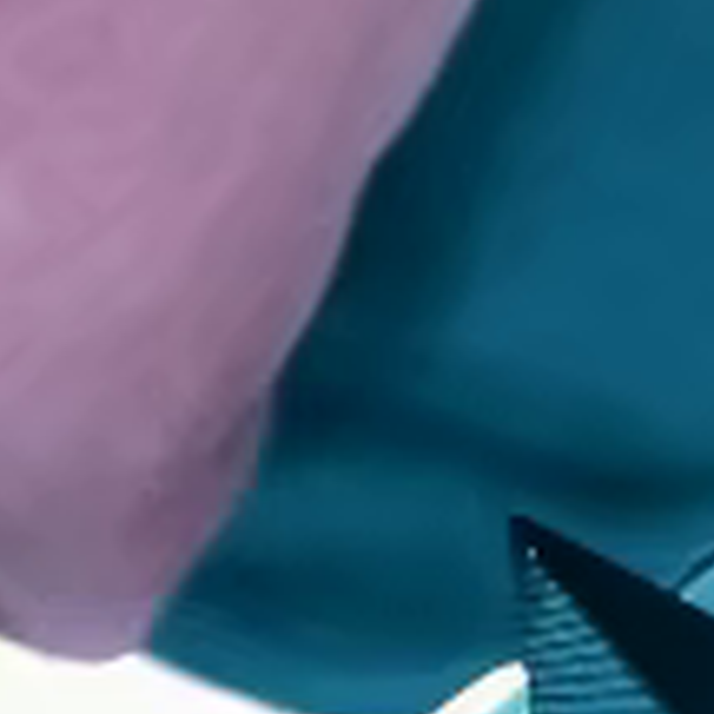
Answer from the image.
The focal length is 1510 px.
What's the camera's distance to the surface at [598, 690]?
14.3cm.
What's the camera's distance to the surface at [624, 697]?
13.7cm.
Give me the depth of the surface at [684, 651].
13.4cm.
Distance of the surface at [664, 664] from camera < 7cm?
No.
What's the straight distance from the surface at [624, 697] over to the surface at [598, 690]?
0.6cm.
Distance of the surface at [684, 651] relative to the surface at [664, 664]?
0.3cm.
